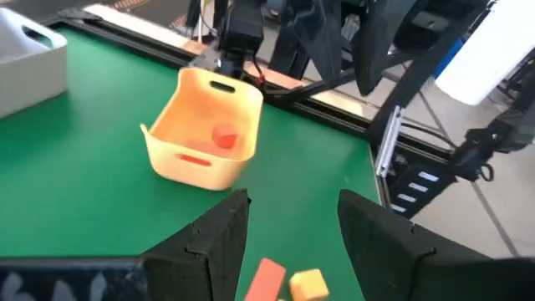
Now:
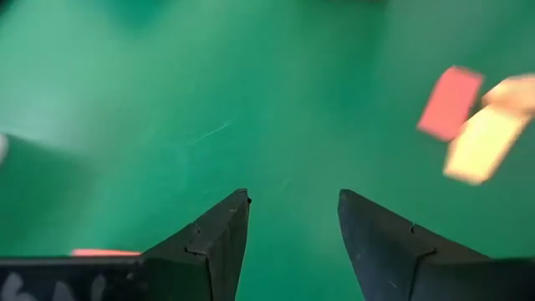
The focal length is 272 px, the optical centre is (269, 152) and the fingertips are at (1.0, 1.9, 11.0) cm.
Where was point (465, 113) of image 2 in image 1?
[277, 292]
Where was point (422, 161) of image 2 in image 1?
out of view
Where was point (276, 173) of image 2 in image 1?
out of view
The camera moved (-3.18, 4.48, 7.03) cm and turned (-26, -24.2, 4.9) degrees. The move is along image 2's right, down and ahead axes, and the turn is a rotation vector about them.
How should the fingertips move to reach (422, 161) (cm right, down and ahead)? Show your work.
In image 1: out of view, so can't triangulate
Depth ≈ 23.3 cm
Right of the camera = (x − centre x) × depth / focal length = (422 − 269) × 23.3 / 272 = 13.1 cm
Down from the camera = (y − centre y) × depth / focal length = (161 − 152) × 23.3 / 272 = 0.8 cm
Offset = (right, down, depth) − fingertips = (13.1, 0.8, 23.3) − (1.0, 1.9, 11.0) = (12.1, -1.1, 12.3) cm
If I closed now, would that point be between the fingertips? no
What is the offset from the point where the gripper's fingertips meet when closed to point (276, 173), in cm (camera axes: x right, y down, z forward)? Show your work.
In image 1: out of view, so can't triangulate
Depth ≈ 23.7 cm
Right of the camera = (x − centre x) × depth / focal length = (276 − 269) × 23.7 / 272 = 0.6 cm
Down from the camera = (y − centre y) × depth / focal length = (173 − 152) × 23.7 / 272 = 1.8 cm
Offset = (right, down, depth) − fingertips = (0.6, 1.8, 23.7) − (1.0, 1.9, 11.0) = (-0.4, -0.1, 12.7) cm
If I closed now, would that point be between the fingertips? no
